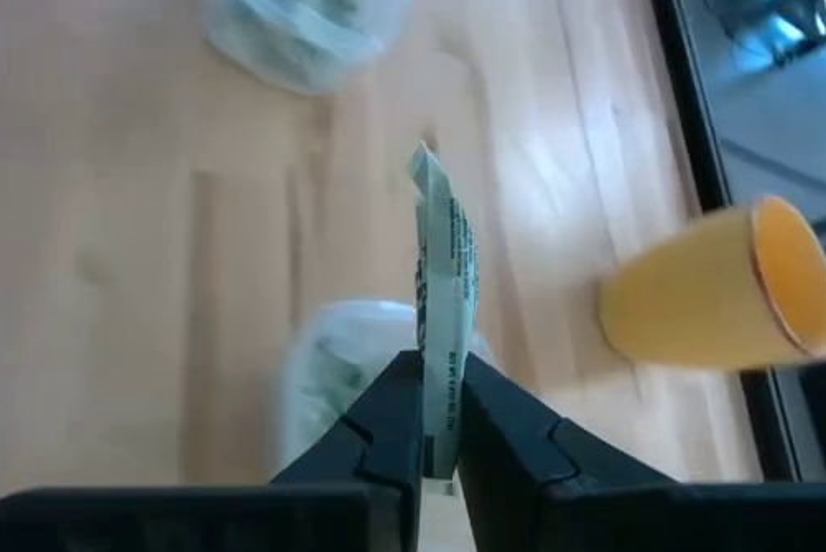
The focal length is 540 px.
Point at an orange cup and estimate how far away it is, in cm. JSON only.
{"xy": [723, 300], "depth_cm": 26.3}
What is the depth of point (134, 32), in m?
0.228
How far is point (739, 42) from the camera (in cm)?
292.9
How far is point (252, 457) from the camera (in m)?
0.208
